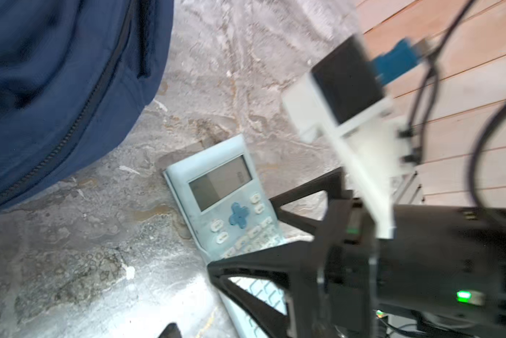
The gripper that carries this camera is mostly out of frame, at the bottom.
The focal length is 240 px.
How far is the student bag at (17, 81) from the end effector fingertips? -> Around 0.110 metres, I'd say.
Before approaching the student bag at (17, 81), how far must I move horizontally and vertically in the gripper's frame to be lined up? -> It's 0.070 metres left and 0.083 metres up.
